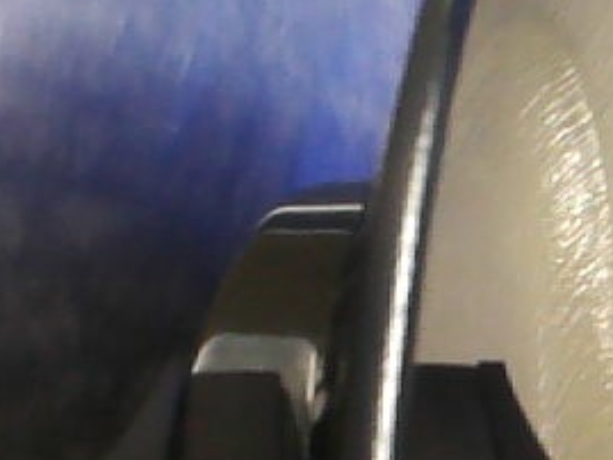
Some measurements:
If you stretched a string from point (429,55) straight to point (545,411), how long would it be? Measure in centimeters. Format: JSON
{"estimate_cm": 12.4}
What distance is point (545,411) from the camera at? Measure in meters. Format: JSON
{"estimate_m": 0.206}
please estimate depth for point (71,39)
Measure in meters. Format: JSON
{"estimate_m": 0.193}
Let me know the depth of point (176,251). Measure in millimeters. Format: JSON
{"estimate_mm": 202}
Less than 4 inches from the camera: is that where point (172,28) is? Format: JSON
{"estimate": false}
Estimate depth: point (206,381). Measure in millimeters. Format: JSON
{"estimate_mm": 101}
